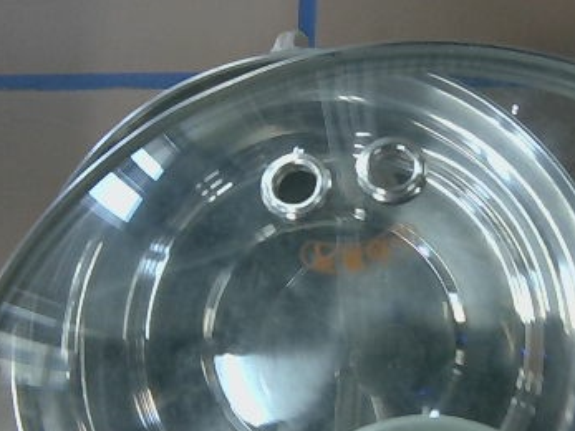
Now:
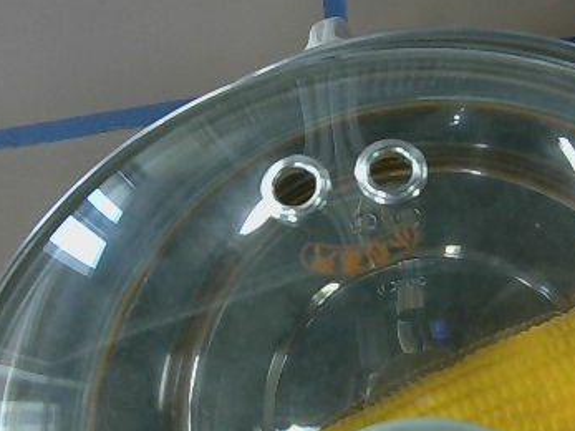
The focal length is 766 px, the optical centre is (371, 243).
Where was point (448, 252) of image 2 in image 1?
[359, 216]
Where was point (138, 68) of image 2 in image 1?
[146, 43]
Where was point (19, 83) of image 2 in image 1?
[48, 40]
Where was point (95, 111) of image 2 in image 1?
[106, 72]
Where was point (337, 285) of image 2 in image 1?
[274, 229]
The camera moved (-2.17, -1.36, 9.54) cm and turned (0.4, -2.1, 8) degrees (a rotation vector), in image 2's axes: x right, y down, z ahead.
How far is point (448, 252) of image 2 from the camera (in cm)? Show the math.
In image 1: (359, 216)
Lens distortion: small
Without the rotation = (359, 216) rotated by (-0.4, 2.1, -8) degrees = (384, 221)
Disparity in x = 384 - 448 = -64 px
Pixels from centre = 384 - 371 = 13 px
Depth = (focal length * move right - pixels from centre * move ahead) / disparity = (766 * (-2.17) - 13 * 9.54) / (-64) = (-1662.22 - 124.02) / (-64) = -1786.24 / (-64) = 27.9 cm
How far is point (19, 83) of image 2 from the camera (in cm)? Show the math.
In image 1: (48, 40)
Lens distortion: small
Without the rotation = (48, 40) rotated by (-0.4, 2.1, -8) degrees = (57, 93)
Disparity in x = 57 - 19 = 38 px
Pixels from centre = 57 - 371 = -314 px
Depth = (focal length * move right - pixels from centre * move ahead) / disparity = (766 * (-2.17) - (-314) * 9.54) / 38 = (-1662.22 - (-2995.56)) / 38 = 1333.34 / 38 = 35.1 cm
